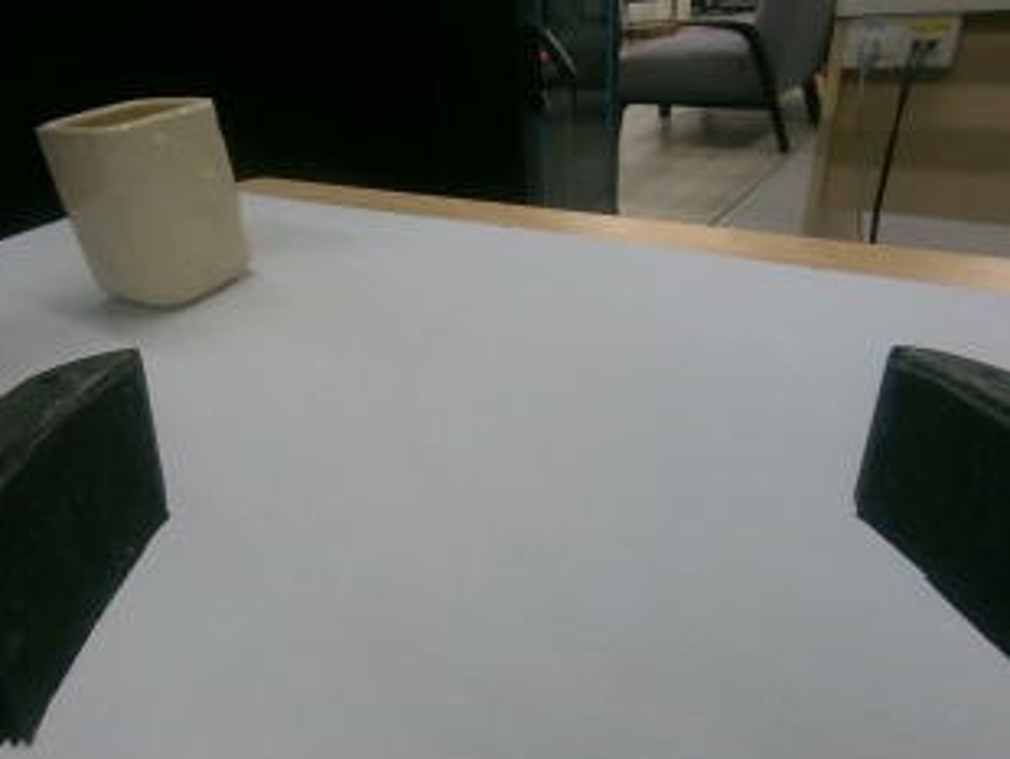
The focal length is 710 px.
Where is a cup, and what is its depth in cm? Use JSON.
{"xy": [135, 154], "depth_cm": 38.0}
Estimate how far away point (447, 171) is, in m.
1.600
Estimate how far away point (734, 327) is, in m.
0.340
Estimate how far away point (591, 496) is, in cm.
24.8
